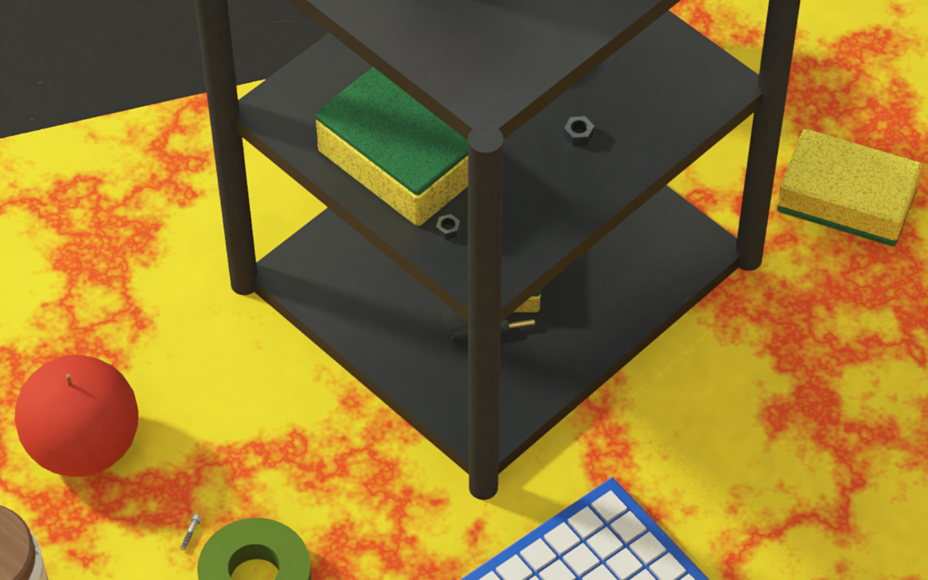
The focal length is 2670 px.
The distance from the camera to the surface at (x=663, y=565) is 1.66 m.
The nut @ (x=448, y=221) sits 1.60 m from the camera.
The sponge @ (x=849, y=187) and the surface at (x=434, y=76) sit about 0.46 m from each other.
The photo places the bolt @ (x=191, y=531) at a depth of 1.68 m.
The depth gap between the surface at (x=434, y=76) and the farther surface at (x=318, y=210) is 0.39 m.
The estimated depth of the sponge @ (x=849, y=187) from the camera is 1.81 m.
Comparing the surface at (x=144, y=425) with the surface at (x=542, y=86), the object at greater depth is the surface at (x=144, y=425).
